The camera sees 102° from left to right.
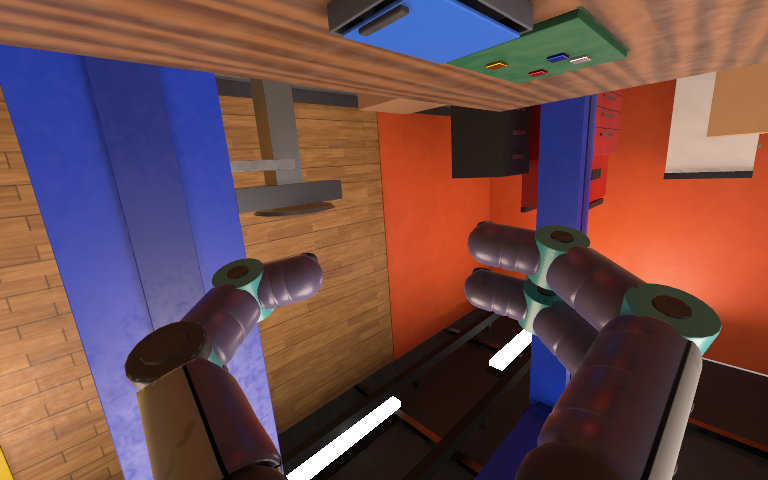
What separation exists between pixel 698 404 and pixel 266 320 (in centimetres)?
601.4

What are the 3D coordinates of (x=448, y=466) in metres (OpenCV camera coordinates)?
(0.770, 2.705, 3.762)

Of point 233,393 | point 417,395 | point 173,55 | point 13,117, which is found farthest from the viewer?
point 417,395

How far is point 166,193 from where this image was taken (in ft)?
2.37

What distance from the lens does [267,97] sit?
1.65 m

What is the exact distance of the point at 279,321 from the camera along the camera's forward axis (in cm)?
402.7

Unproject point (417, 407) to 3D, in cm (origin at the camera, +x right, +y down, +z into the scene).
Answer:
(50.1, 250.6, 471.3)

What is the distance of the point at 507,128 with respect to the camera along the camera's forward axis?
3093mm

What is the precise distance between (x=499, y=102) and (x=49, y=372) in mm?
3888

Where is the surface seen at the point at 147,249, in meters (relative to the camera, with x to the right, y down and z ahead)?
(-0.533, 0.021, 0.710)

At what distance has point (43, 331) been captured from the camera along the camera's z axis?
2.59 metres

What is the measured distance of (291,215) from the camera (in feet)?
5.58

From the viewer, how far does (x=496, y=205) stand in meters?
7.20

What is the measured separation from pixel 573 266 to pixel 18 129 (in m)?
0.89

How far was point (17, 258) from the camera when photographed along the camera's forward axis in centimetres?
244.4

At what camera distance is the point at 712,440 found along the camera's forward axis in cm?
385.3

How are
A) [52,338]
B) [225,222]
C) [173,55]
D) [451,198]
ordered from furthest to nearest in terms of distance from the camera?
[451,198] > [52,338] > [225,222] > [173,55]

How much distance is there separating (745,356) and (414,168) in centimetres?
582.7

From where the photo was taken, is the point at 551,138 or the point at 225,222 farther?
the point at 551,138

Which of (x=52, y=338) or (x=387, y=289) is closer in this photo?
(x=52, y=338)

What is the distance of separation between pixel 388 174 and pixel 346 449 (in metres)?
3.85

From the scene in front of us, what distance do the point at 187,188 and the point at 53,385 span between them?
329.2cm
